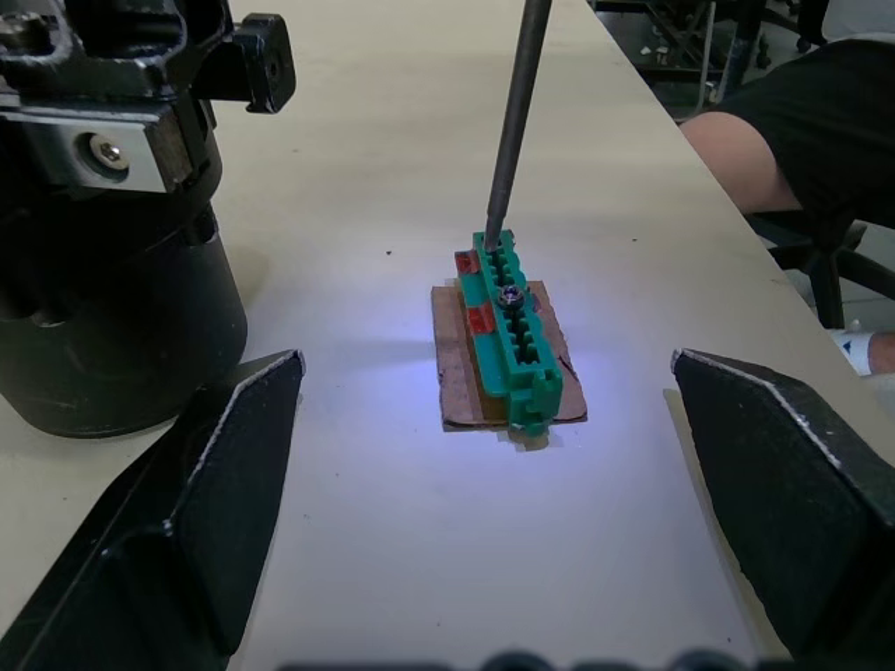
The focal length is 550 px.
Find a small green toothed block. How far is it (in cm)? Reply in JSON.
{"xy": [520, 373], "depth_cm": 9.6}
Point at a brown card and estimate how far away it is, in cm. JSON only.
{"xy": [467, 408], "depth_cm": 10.6}
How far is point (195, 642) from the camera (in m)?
0.07
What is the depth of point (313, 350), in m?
0.12
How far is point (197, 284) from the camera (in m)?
0.10
